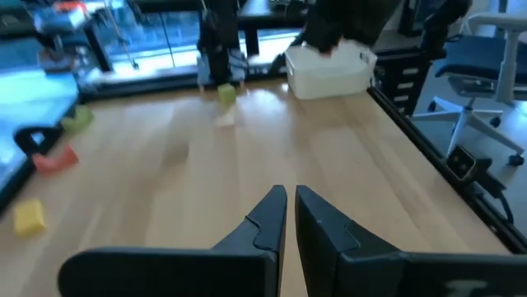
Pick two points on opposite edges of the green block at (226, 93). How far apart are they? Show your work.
Actual size: about 4.8 cm
Opposite edges: (225, 84), (229, 103)
Size in the image = sqrt((229 - 225)^2 + (103 - 84)^2) = 19 px
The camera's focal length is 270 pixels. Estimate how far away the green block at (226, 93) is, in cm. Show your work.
Distance from the camera = focal length * actual size / size in the image = 270 * 4.8 / 19 = 68.2 cm
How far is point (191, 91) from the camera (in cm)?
71.8
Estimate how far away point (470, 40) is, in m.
1.58
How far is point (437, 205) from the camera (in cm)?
39.3
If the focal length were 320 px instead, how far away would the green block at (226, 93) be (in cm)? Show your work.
Distance from the camera = focal length * actual size / size in the image = 320 * 4.8 / 19 = 80.8 cm
